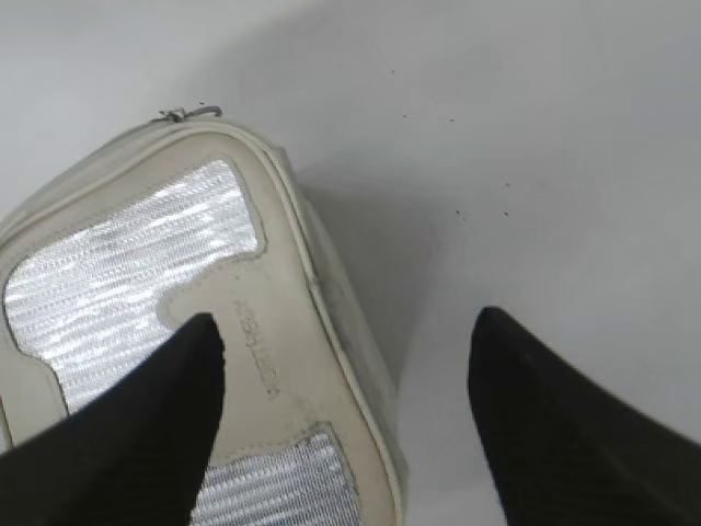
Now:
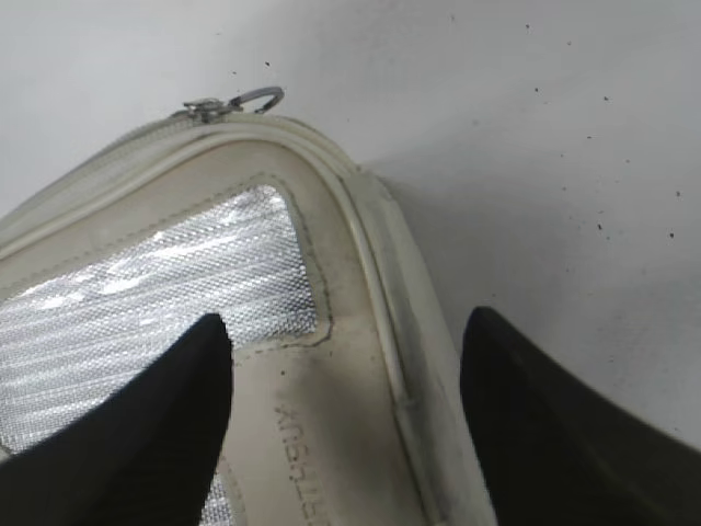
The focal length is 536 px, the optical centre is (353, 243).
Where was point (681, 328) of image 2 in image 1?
[517, 277]
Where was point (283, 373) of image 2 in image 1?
[237, 278]
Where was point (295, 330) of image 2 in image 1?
[243, 250]
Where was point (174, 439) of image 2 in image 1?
on the gripper
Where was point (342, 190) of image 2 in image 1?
[268, 159]
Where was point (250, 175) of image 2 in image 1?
[208, 154]
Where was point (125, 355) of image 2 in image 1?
[121, 282]
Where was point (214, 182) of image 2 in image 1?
[184, 160]
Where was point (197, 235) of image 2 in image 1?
[173, 195]
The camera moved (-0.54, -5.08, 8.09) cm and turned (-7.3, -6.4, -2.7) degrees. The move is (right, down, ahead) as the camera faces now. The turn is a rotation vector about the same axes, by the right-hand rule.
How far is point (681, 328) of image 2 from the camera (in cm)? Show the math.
Same point in image 1: (517, 277)
Lens distortion: small
With the camera's turn undone = (517, 277) rotated by (7.3, 6.4, 2.7) degrees = (585, 218)
Shift in y = 218 - 328 = -110 px
Pixels from centre = 218 - 243 = -25 px
Depth = (focal length × move down - pixels from centre × move ahead) / shift = (536 × (-5.08) - (-25) × 8.09) / (-110) = (-2722.88 - (-202.25)) / (-110) = -2520.63 / (-110) = 22.9 cm
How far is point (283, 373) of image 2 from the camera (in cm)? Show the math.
Same point in image 1: (237, 278)
Lens distortion: small
With the camera's turn undone = (237, 278) rotated by (7.3, 6.4, 2.7) degrees = (299, 206)
Shift in y = 206 - 373 = -167 px
Pixels from centre = 206 - 243 = -37 px
Depth = (focal length × move down - pixels from centre × move ahead) / shift = (536 × (-5.08) - (-37) × 8.09) / (-167) = (-2722.88 - (-299.33)) / (-167) = -2423.55 / (-167) = 14.5 cm
